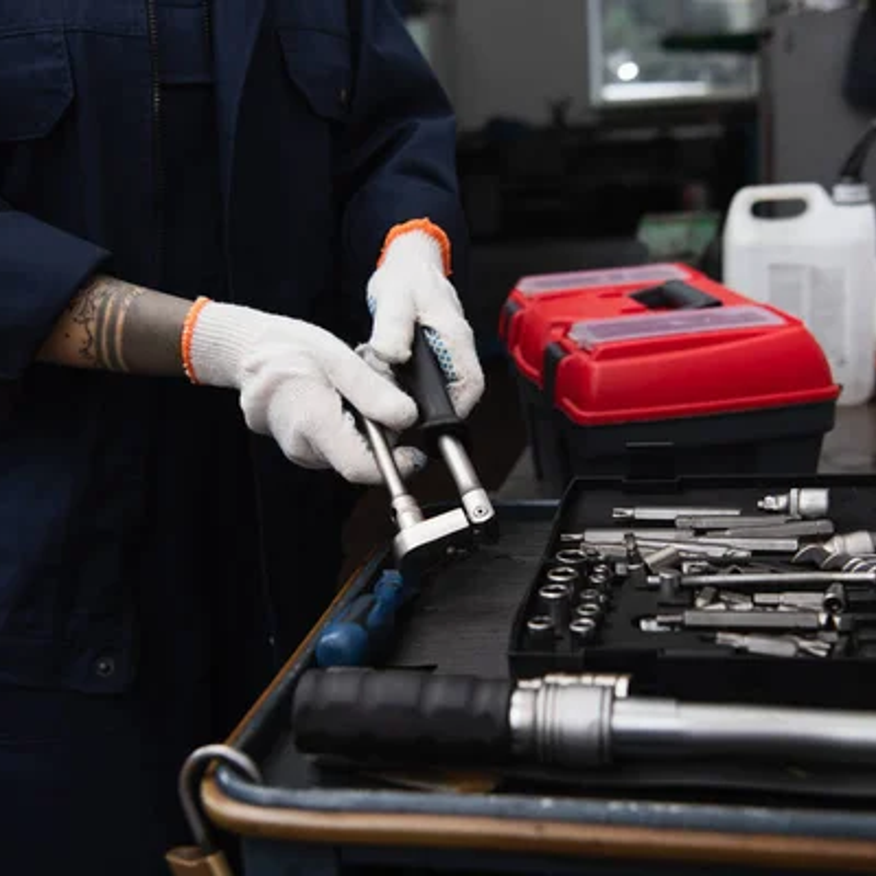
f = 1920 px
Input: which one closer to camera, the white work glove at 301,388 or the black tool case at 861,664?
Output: The black tool case.
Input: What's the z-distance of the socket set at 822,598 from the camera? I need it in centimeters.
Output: Around 121.2 centimeters.
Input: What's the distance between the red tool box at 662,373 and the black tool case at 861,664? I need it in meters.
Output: Around 0.532 meters.
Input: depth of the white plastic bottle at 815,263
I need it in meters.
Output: Around 2.131 meters.
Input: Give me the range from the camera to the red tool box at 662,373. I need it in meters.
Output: Around 1.587 meters.
